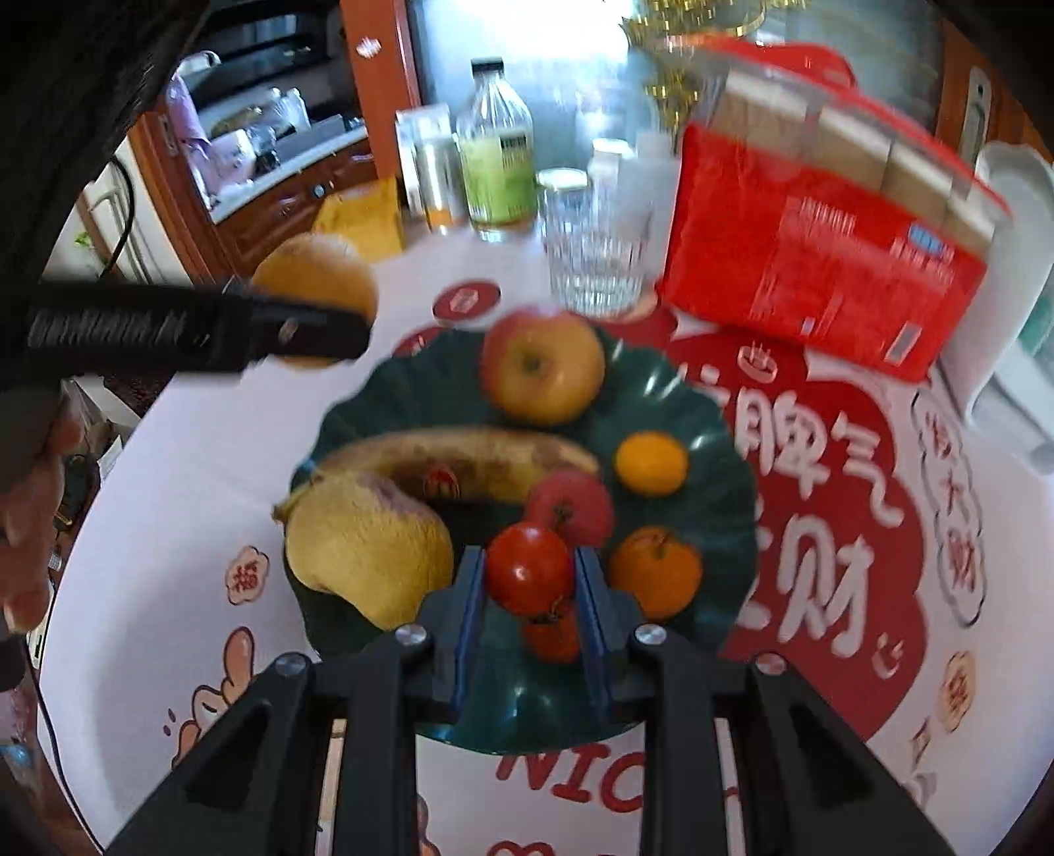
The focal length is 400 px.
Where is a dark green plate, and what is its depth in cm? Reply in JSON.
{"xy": [525, 706], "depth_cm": 14.1}
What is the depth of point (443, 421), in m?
0.233
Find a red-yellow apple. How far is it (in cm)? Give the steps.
Location: (543, 357)
Edges: (481, 356), (604, 376)
Size in the image = √((604 - 481)² + (376 - 356)²) = 125 px
True size ≈ 6.3 cm
Distance from the camera = focal length × true size / size in the image = 400 × 6.3 / 125 = 20.2 cm
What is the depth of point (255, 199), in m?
0.823
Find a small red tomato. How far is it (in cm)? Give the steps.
Location: (528, 571)
Edges: (529, 523), (529, 617)
Size in the image = 617 - 523 = 94 px
True size ≈ 2.8 cm
Distance from the camera = focal length × true size / size in the image = 400 × 2.8 / 94 = 11.9 cm
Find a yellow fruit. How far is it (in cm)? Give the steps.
Location: (649, 459)
Edges: (651, 431), (651, 496)
Size in the image = 496 - 431 = 65 px
True size ≈ 3.2 cm
Distance from the camera = focal length × true size / size in the image = 400 × 3.2 / 65 = 19.7 cm
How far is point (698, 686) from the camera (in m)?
0.061
